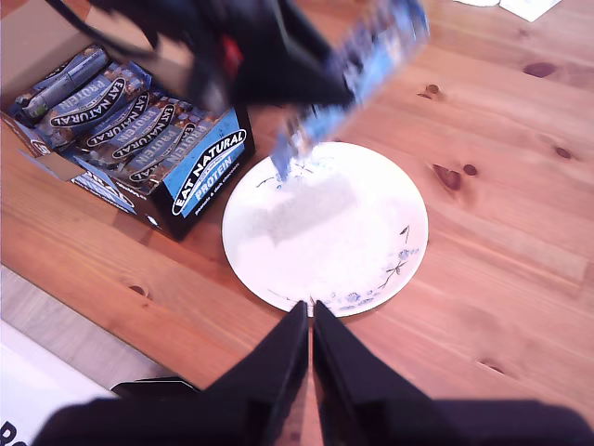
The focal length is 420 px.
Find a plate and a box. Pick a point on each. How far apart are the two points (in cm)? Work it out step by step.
Plate: at (335, 236), depth ≈ 41.9 cm
Box: at (182, 197), depth ≈ 40.0 cm
Gap in the image plane ≈ 15.2 cm
Depth gap = 41.9 − 40.0 = 1.9 cm
Distance = √(gap in the image plane² + depth gap²) = √(15.2² + 1.9²) = 15.3 cm
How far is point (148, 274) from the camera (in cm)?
41.8
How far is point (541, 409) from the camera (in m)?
0.06
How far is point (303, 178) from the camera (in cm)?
45.3
